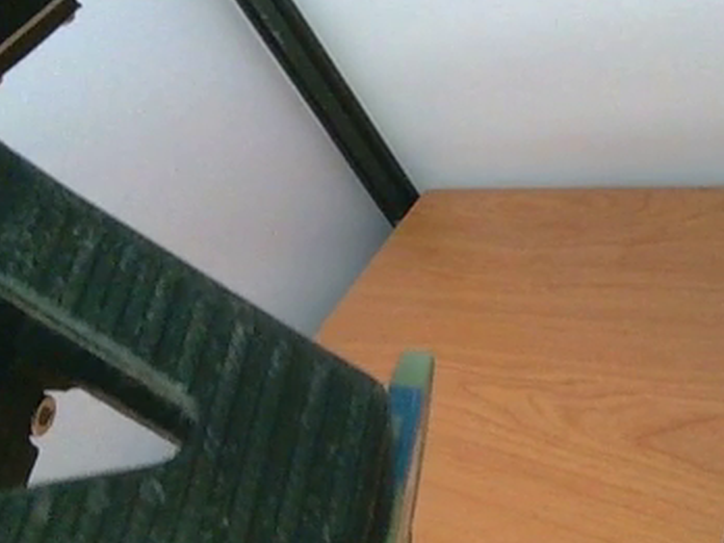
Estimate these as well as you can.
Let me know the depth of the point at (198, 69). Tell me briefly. Estimated at 25.8 inches.
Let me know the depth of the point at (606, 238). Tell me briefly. Estimated at 22.4 inches.
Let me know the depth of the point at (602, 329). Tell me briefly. Estimated at 19.9 inches.
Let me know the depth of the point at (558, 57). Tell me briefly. Estimated at 21.9 inches.
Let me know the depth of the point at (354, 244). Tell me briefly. Estimated at 30.4 inches.
